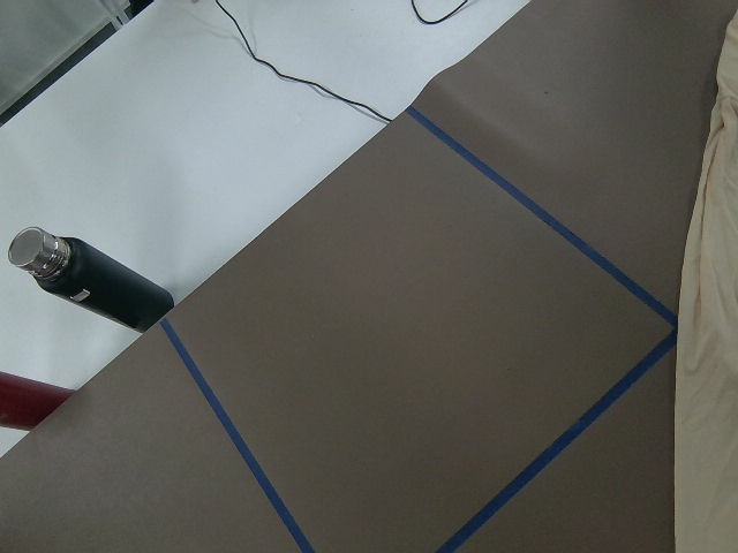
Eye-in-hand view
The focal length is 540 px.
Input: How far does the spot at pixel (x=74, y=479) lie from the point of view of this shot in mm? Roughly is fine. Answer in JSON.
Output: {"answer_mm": 602}
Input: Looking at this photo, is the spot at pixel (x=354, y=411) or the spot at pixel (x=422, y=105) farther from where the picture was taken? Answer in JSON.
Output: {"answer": "spot at pixel (x=422, y=105)"}
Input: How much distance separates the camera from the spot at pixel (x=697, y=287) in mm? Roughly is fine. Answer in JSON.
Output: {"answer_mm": 506}
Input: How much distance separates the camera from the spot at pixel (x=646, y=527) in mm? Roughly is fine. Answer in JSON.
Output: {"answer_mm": 447}
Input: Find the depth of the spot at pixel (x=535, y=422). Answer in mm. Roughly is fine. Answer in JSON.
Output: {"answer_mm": 501}
